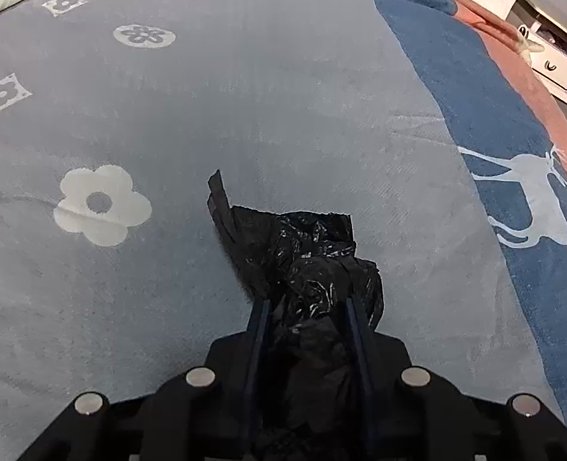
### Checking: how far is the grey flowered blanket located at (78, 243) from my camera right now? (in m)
0.145 m.

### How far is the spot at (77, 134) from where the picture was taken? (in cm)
17.4 cm.

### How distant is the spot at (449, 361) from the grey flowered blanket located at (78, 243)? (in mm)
177 mm.

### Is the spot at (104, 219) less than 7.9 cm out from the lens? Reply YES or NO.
NO.

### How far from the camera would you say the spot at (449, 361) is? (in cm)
15.6 cm.

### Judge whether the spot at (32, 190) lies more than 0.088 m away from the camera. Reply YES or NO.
YES.

